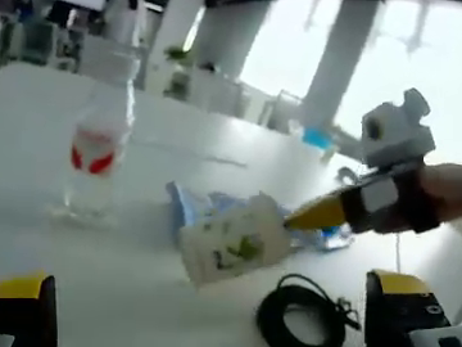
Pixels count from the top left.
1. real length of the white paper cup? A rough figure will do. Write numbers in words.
eighty-seven millimetres
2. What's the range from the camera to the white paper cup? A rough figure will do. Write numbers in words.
two hundred eight millimetres
